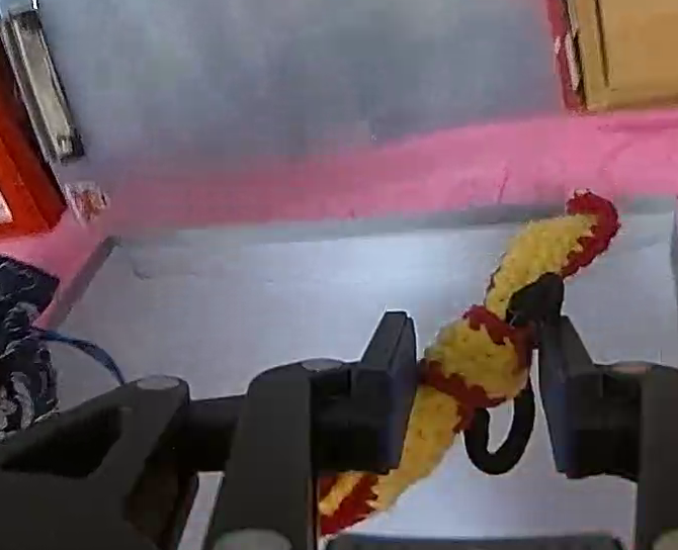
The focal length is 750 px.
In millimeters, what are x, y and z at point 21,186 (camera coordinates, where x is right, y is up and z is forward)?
(-217, 52, 479)

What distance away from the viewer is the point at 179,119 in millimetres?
439

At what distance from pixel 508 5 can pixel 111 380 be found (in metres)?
0.28

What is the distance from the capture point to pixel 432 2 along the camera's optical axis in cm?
37.7

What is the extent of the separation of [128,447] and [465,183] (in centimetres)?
32.4

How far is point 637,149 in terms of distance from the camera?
0.37 meters

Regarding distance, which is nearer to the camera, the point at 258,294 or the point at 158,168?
the point at 258,294

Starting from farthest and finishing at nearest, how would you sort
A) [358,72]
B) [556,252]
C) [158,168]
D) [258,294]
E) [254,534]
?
[158,168]
[358,72]
[258,294]
[556,252]
[254,534]

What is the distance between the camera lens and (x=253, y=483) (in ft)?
0.24

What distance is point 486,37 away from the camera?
0.38 meters

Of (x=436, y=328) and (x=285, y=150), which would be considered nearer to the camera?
(x=436, y=328)

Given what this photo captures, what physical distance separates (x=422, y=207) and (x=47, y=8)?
247mm

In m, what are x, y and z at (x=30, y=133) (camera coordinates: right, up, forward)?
(-0.215, 0.088, 0.484)

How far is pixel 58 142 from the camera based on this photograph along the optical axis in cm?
43.3

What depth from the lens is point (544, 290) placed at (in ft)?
0.44

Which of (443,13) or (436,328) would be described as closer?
(436,328)

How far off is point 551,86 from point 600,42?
0.137ft

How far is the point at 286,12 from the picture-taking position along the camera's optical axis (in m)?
0.40

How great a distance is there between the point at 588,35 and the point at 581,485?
10.11 inches

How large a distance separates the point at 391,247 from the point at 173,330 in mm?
115

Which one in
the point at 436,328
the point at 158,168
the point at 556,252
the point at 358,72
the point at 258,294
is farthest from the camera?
the point at 158,168

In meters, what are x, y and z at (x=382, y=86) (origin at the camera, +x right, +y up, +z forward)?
(0.023, 0.105, 0.411)

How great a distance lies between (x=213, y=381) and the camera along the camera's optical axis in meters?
0.34
